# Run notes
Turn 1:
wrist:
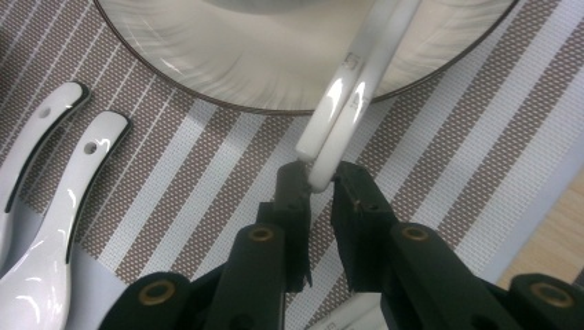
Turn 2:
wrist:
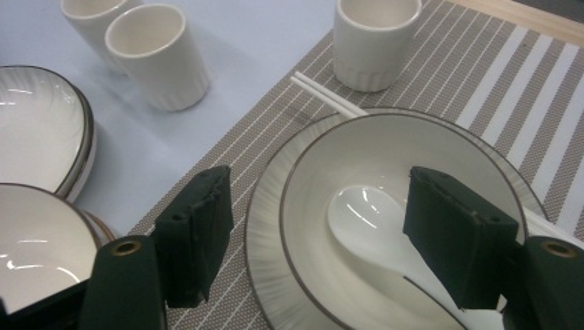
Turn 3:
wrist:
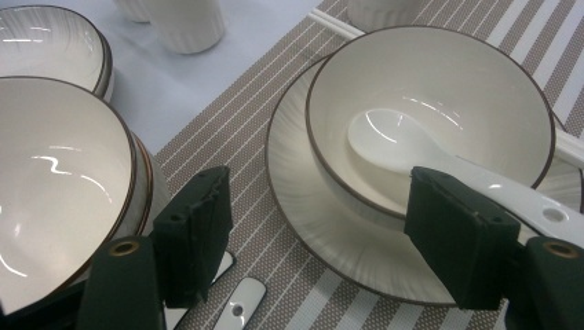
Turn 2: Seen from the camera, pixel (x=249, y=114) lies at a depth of 267mm.
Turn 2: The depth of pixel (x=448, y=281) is 77mm.
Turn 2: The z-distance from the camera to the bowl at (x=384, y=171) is 189mm.
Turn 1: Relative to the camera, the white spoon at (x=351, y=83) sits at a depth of 79mm.
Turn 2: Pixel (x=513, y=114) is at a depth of 249mm.
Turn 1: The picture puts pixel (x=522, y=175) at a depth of 128mm.
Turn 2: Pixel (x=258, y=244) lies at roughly 187mm from the camera.
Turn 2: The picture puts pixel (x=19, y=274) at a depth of 163mm.
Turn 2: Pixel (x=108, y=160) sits 255mm from the camera.
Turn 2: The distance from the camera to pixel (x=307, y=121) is 259mm.
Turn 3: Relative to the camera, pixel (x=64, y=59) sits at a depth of 262mm.
